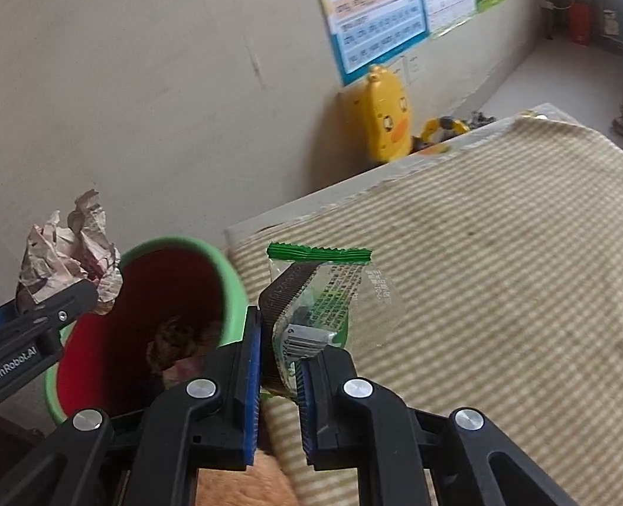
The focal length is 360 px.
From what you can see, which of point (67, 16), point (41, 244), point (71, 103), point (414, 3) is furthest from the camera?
point (414, 3)

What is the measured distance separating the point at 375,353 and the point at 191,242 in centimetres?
21.1

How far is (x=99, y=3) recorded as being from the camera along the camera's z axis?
34.2 centimetres

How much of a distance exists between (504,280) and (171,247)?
0.341m

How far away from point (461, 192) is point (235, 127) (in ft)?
1.330

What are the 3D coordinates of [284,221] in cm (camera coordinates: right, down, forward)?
(-3.0, -3.5, 41.2)

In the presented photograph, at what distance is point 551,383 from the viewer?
22.6cm

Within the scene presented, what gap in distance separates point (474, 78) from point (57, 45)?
131.4 centimetres

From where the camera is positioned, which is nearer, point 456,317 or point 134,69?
point 456,317

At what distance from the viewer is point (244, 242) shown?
15.73 inches

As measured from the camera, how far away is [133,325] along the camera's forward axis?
0.431 m

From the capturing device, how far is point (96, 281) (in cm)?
19.0

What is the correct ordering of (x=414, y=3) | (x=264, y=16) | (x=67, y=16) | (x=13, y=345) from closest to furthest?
(x=13, y=345) < (x=67, y=16) < (x=264, y=16) < (x=414, y=3)

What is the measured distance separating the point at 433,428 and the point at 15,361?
0.462 feet

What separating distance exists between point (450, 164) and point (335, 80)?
410mm

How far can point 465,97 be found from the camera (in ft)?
3.767

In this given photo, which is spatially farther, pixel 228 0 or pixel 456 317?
pixel 228 0

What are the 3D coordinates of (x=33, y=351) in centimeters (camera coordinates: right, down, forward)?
(-10.8, 4.2, 10.9)

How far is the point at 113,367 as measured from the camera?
1.329 feet

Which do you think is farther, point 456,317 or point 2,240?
point 2,240

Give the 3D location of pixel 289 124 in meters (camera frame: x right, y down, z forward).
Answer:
(-0.041, -0.250, 0.681)

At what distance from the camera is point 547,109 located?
0.444 m

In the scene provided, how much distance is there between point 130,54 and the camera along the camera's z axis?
41.4 centimetres
